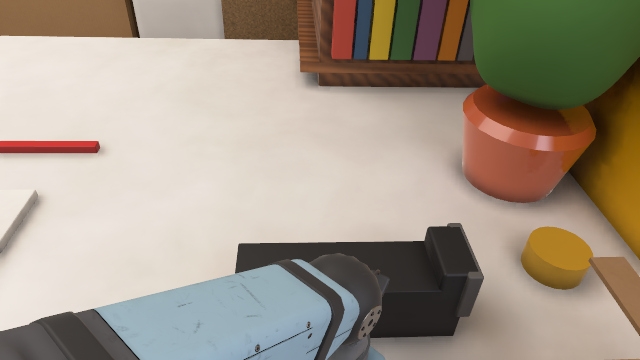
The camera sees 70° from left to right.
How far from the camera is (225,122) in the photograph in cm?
108.2

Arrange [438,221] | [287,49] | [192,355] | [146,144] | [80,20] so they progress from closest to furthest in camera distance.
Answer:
[192,355], [438,221], [146,144], [287,49], [80,20]

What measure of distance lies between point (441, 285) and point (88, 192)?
661 mm

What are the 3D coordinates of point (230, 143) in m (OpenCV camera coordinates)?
(-0.197, -0.080, 1.013)

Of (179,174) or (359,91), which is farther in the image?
(359,91)

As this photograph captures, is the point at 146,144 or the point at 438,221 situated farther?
the point at 146,144

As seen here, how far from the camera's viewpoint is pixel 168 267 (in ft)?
2.386

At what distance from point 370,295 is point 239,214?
1.628 ft

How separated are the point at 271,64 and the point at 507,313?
954mm

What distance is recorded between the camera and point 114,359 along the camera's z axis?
0.658ft

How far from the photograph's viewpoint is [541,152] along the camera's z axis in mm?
782

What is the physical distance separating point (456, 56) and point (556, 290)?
687mm

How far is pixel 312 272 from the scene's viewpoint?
0.354 m

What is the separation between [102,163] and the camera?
938 millimetres

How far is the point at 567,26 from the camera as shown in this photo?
2.075 feet

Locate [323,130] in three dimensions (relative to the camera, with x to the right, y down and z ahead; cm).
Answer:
(0.8, -11.5, 107.0)

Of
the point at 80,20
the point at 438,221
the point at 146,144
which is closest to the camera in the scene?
the point at 438,221

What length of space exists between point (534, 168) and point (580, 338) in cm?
29.3

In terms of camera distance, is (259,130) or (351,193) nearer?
(351,193)

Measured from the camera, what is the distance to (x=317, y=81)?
1273 mm

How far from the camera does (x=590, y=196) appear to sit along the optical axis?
90.4cm

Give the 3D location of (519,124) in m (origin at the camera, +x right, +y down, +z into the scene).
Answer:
(0.348, -0.097, 0.805)

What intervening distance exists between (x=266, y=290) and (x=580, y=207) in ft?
2.583
